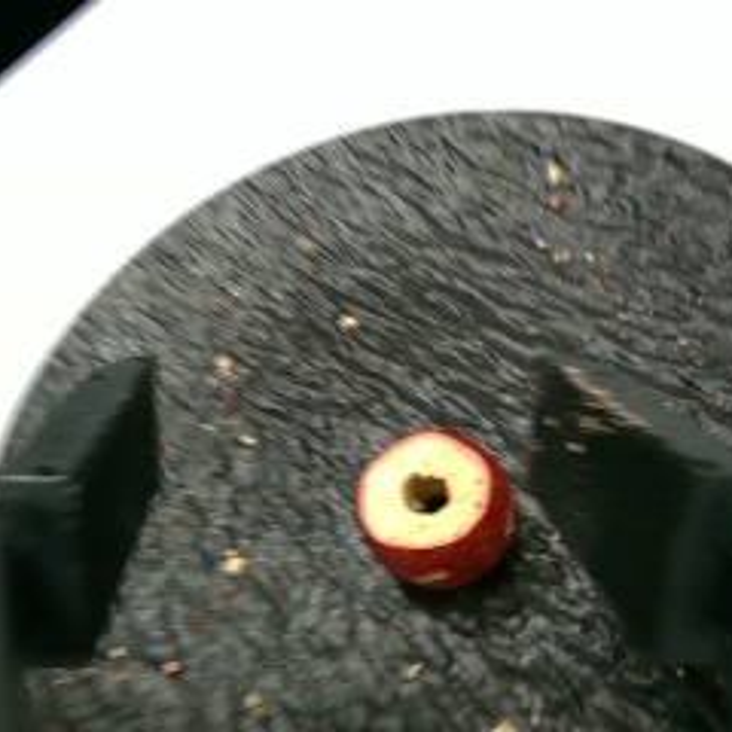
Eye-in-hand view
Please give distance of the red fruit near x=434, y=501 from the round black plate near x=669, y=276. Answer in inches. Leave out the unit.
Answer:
3.0
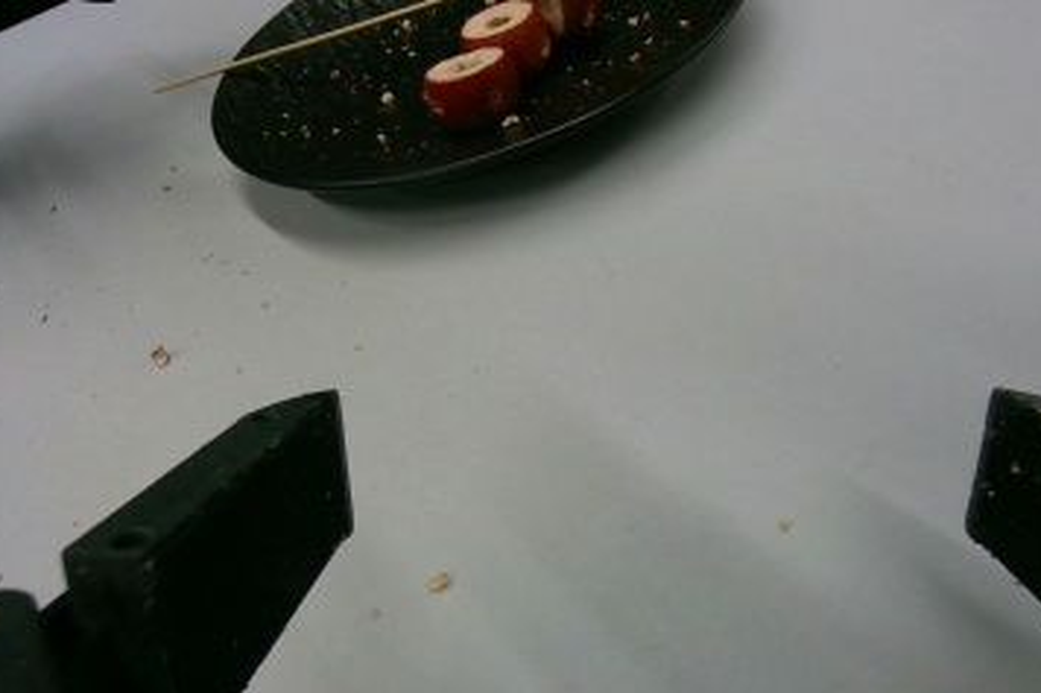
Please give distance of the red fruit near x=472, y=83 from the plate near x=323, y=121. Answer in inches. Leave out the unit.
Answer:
2.7
